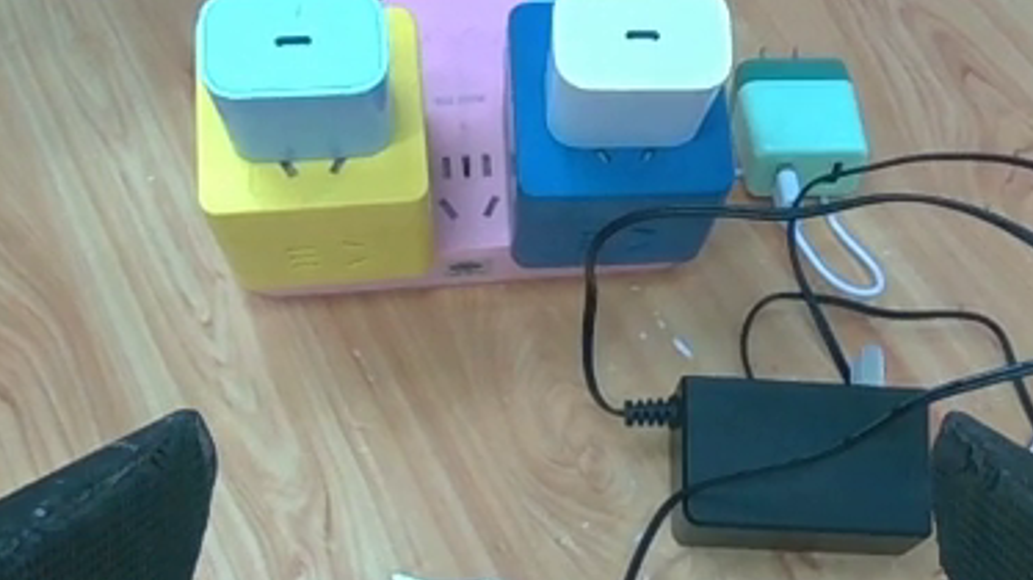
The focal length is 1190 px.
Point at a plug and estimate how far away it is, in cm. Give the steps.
Location: (639, 67)
Edges: (548, 66), (730, 66)
Apparent span = 730 - 548 = 182 px
True span: about 4.3 cm
Distance from the camera = focal length * true span / apparent span = 1190 * 4.3 / 182 = 28.1 cm
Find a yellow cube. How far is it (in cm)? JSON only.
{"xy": [321, 222], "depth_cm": 31.2}
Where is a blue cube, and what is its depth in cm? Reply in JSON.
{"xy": [581, 191], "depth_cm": 31.5}
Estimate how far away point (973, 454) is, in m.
0.130
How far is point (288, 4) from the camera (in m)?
0.274
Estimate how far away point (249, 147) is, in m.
0.297
